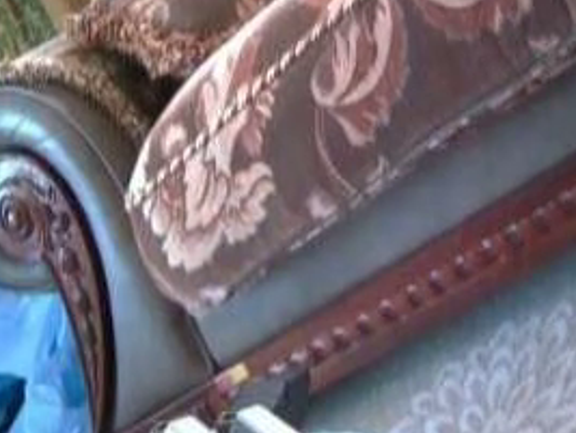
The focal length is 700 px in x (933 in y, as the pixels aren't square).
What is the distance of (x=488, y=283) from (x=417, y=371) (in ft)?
0.692

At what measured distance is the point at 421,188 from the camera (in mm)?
925

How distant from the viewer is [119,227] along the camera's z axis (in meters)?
1.095

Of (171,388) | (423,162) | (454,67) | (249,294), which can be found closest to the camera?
(454,67)

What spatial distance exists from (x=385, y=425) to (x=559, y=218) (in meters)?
0.353

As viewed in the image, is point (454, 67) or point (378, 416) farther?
point (378, 416)

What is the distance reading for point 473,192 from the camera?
2.979 ft

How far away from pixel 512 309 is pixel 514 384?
147 millimetres

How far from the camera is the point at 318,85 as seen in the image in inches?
33.56

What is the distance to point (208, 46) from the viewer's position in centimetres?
106.2

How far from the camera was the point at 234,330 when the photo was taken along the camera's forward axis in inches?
43.18

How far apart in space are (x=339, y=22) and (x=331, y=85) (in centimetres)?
5.7

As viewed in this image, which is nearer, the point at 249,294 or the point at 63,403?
the point at 249,294

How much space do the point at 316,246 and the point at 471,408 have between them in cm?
27.1

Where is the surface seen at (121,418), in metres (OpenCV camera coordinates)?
(-0.253, 0.239, 1.213)

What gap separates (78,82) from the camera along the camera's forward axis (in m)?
1.093

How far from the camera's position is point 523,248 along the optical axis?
0.889 metres

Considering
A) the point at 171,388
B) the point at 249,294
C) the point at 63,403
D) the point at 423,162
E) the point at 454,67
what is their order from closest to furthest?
the point at 454,67
the point at 423,162
the point at 249,294
the point at 171,388
the point at 63,403

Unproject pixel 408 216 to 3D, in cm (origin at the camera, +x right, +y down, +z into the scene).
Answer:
(16.6, 0.0, 94.8)

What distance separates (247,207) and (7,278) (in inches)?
18.28

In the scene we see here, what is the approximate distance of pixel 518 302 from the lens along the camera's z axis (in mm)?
1026

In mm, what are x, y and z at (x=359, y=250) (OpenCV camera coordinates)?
(102, 36, 988)

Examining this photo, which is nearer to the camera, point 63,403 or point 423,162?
point 423,162
